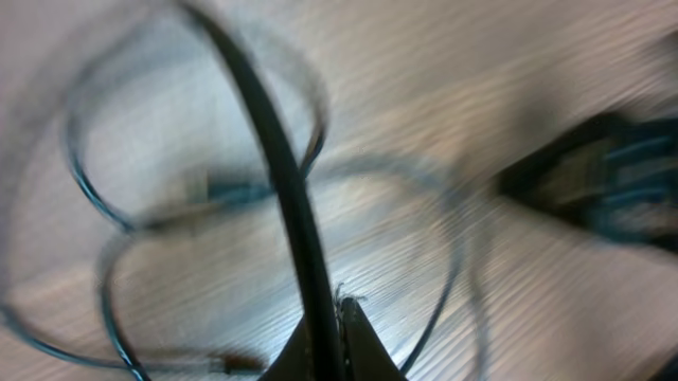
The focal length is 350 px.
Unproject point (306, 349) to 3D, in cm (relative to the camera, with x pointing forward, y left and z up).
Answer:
(6.4, 0.6, -3.0)

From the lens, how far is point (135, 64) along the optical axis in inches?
7.45

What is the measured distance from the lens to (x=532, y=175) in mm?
198

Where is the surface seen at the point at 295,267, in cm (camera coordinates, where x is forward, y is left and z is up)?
(22.7, 3.0, -5.0)

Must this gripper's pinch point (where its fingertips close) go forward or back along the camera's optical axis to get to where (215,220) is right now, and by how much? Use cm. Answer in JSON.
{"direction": "forward", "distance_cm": 11.4}

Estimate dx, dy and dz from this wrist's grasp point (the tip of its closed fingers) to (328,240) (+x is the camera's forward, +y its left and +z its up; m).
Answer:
(0.137, 0.007, 0.000)

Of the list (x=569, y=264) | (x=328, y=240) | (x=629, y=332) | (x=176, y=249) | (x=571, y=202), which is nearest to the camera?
(x=571, y=202)

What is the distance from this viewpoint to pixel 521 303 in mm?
287

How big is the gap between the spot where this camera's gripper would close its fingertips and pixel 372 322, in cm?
16.5

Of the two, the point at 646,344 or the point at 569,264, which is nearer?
the point at 569,264

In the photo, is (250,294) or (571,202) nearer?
(571,202)

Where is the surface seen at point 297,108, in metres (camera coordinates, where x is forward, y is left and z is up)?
(0.218, 0.027, 0.052)

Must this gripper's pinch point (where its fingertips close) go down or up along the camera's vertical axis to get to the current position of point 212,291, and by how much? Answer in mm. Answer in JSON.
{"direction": "down", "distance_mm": 29}

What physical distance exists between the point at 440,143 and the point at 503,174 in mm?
63

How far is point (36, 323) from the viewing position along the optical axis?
186 mm

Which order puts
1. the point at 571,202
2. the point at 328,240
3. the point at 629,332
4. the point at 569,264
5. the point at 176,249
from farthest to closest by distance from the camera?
the point at 629,332 → the point at 569,264 → the point at 328,240 → the point at 176,249 → the point at 571,202

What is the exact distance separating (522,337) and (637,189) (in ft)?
0.612

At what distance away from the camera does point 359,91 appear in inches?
9.00

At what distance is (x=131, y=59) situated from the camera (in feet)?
0.618

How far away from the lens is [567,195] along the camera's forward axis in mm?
180

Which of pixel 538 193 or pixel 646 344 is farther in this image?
pixel 646 344

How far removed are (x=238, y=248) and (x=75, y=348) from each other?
0.104 meters

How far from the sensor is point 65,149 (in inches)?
7.21

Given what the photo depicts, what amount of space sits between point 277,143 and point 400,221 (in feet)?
0.336

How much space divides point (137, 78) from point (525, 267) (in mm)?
310

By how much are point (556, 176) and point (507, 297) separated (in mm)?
137

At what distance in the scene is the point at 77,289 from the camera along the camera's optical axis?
0.626ft
